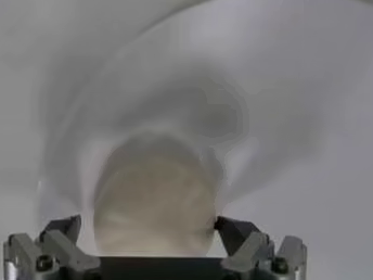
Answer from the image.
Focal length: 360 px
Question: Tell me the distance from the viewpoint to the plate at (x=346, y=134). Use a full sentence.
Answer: From the look of it, the plate at (x=346, y=134) is 26.3 cm from the camera.

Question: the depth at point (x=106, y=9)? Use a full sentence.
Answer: From where the picture was taken, point (x=106, y=9) is about 24.3 cm away.

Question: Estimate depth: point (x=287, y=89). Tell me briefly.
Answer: The camera's distance to point (x=287, y=89) comes out to 25.4 cm.

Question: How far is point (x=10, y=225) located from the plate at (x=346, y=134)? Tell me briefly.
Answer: From point (x=10, y=225) to the plate at (x=346, y=134) it is 24.1 cm.

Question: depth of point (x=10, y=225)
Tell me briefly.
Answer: Looking through the camera, point (x=10, y=225) is about 23.7 cm away.

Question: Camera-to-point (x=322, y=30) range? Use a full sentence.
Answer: From the viewpoint of this photo, point (x=322, y=30) is 24.7 cm away.

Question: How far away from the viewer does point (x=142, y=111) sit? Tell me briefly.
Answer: From the lens, point (x=142, y=111) is about 23.6 cm away.

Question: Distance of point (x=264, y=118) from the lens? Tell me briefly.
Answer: The z-distance from the camera to point (x=264, y=118) is 25.4 cm.

